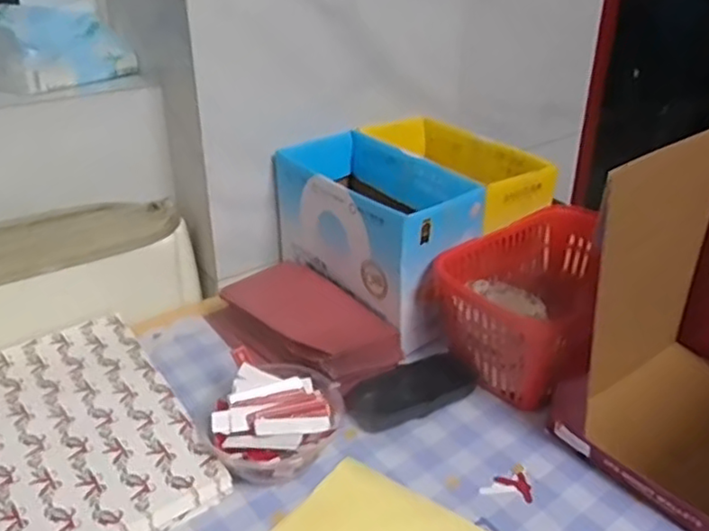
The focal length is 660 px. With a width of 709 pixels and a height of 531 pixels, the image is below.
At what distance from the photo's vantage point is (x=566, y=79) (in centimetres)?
114.8

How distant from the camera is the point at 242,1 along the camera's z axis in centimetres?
65.3

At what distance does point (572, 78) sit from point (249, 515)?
0.958 metres

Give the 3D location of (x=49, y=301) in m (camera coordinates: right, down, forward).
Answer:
(-0.311, 0.037, 0.689)

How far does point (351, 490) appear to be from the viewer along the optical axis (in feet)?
1.677

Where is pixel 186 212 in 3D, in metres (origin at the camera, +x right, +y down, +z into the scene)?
(-0.197, -0.062, 0.777)

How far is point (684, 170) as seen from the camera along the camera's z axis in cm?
61.2

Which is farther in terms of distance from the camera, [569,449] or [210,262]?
[210,262]

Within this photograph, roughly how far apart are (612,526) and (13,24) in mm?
707

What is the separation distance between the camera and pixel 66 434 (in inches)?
21.29

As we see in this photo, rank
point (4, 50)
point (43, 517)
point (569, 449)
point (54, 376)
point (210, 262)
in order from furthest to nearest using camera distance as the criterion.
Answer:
point (210, 262) > point (4, 50) > point (54, 376) > point (569, 449) > point (43, 517)

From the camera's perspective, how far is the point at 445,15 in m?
0.813

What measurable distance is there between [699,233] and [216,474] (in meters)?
0.495

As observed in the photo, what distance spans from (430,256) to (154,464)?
29.3 cm

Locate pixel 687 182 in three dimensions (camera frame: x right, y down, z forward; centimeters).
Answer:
(32.1, -8.0, 61.5)

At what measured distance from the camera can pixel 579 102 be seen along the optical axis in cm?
119.4

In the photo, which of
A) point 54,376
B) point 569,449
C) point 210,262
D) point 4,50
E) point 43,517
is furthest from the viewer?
point 210,262

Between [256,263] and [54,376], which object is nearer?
[54,376]

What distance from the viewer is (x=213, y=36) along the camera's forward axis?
648 millimetres

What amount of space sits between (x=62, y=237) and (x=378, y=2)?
1.416 feet

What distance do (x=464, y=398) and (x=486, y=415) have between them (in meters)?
0.026

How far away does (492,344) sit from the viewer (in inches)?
23.37

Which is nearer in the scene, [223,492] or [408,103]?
[223,492]
